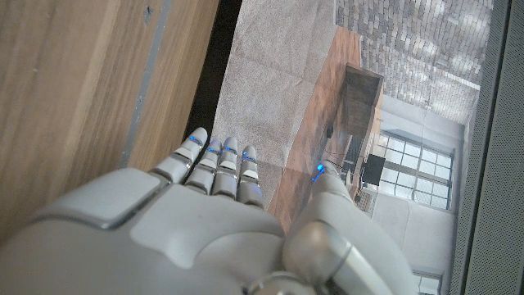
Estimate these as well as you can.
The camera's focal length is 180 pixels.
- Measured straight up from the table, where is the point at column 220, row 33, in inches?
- 0.8 in
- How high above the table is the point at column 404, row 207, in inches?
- 25.4 in
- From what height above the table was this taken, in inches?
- 4.6 in
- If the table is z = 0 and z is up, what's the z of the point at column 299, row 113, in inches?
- 10.6 in
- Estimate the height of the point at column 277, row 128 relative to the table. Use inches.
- 8.7 in
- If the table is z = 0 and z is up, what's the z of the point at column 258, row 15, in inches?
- 4.2 in
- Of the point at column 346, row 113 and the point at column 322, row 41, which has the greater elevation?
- The point at column 346, row 113
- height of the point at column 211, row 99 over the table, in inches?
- 1.7 in
